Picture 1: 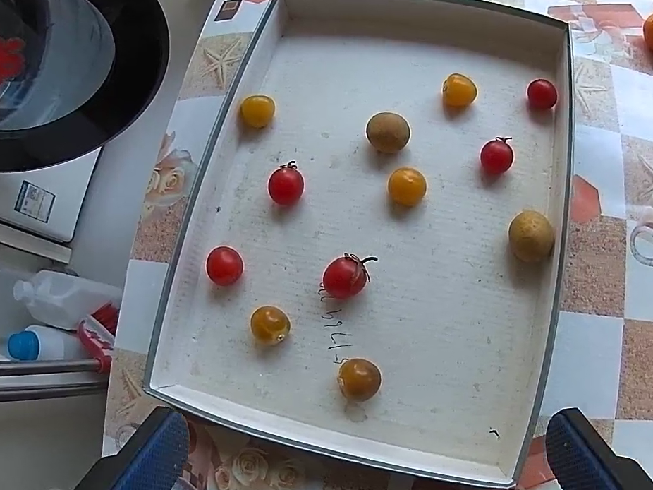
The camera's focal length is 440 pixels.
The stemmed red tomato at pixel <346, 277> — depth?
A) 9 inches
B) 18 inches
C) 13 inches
A
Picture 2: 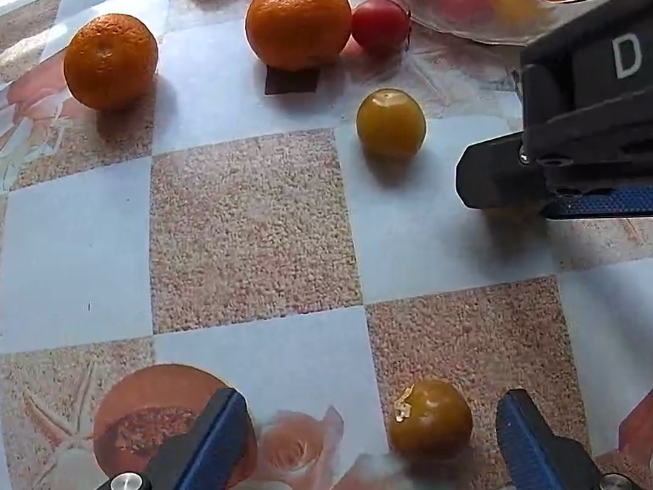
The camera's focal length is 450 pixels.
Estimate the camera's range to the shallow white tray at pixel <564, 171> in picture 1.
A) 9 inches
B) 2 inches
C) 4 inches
A
